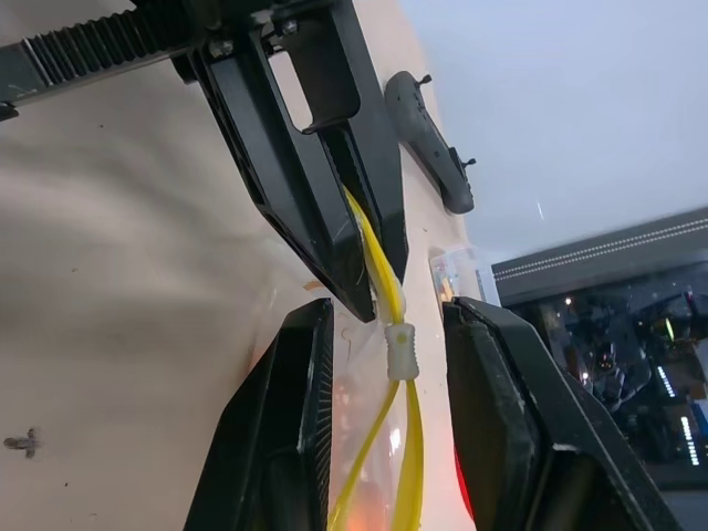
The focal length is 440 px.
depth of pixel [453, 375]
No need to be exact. 87 mm
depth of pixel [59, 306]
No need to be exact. 126 mm
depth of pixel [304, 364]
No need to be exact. 71 mm
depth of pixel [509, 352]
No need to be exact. 70 mm
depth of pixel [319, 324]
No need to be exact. 81 mm
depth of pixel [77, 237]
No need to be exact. 136 mm
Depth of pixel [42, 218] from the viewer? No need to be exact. 128 mm
